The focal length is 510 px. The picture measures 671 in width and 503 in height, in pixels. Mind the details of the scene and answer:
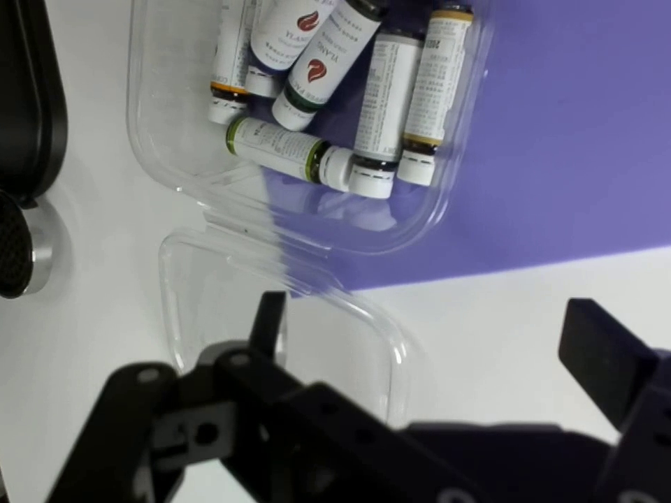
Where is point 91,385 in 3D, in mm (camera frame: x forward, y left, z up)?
(445, 212, -117)

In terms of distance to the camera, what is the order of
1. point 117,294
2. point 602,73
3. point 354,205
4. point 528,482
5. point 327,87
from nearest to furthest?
point 528,482, point 602,73, point 327,87, point 354,205, point 117,294

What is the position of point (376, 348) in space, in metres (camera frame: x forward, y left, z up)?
(0.296, -0.024, -0.056)

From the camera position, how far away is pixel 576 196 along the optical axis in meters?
0.23

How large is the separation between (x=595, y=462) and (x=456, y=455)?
0.078 ft

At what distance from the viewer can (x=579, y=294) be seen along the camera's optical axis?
238 mm

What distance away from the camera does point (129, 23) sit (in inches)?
13.83

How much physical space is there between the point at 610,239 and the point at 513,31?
103 mm

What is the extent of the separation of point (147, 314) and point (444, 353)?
23.4cm

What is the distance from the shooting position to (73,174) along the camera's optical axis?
40.8 cm

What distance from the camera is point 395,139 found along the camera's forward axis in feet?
0.81

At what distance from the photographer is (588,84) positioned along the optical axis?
0.728 feet

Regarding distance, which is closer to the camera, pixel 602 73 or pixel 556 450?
pixel 556 450

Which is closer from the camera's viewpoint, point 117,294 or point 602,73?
point 602,73

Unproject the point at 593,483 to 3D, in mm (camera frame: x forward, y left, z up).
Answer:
(83, -42, -37)

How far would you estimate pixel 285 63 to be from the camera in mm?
253

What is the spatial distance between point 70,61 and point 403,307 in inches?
12.34

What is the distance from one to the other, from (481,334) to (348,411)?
18.8 centimetres

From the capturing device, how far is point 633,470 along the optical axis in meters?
0.08

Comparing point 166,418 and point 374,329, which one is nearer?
point 166,418

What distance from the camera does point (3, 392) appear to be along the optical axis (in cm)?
52.4

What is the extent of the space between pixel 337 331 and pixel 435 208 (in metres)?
0.10

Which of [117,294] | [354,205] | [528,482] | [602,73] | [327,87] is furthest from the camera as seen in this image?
[117,294]
